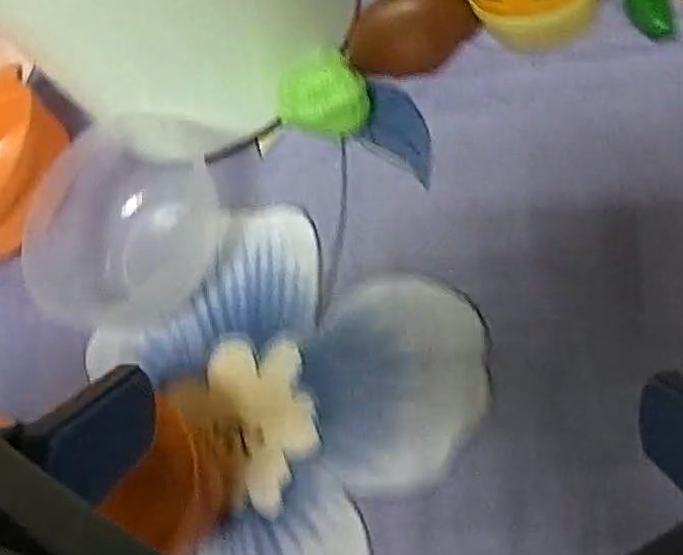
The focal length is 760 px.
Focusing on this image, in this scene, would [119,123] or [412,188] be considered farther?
[119,123]

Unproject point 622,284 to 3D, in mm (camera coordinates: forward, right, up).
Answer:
(232, 90, -3)

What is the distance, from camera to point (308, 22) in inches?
11.80

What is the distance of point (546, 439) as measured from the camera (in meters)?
0.23

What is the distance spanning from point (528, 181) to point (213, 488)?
15.1cm

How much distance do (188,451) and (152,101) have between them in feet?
0.48

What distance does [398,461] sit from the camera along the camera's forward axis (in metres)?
0.24

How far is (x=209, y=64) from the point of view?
287 millimetres

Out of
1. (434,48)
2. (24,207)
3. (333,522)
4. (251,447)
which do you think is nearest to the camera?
(333,522)

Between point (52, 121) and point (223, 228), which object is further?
point (52, 121)

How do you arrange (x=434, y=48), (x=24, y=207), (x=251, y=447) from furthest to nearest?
(x=24, y=207) > (x=434, y=48) > (x=251, y=447)

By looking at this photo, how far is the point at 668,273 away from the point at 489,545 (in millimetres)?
103

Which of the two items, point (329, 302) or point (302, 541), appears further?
point (329, 302)

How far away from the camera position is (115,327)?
12.19 inches

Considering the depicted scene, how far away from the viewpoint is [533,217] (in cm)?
25.5

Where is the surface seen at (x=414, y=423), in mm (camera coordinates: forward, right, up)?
(245, 24, -48)

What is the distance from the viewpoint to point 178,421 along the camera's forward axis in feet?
0.79

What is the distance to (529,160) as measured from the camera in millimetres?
262

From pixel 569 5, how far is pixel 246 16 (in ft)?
0.41

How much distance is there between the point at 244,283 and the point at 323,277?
0.04 m

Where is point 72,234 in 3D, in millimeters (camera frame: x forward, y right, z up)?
(329, -123, 17)

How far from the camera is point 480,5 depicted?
0.27 m

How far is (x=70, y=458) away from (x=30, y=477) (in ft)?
0.09
